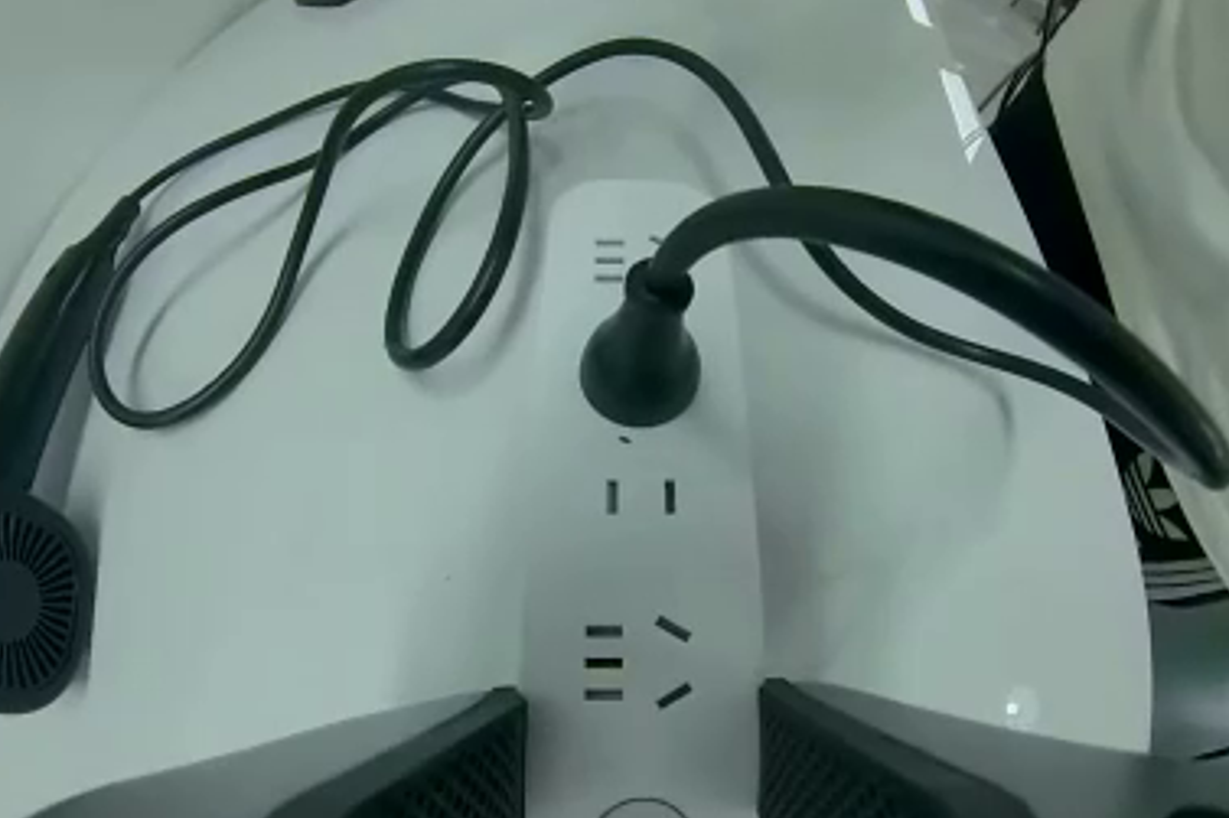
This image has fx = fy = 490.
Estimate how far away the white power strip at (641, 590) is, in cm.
11.5
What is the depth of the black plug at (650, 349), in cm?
11.9
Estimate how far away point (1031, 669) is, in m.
0.129
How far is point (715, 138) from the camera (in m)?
0.189
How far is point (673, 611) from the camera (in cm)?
10.9
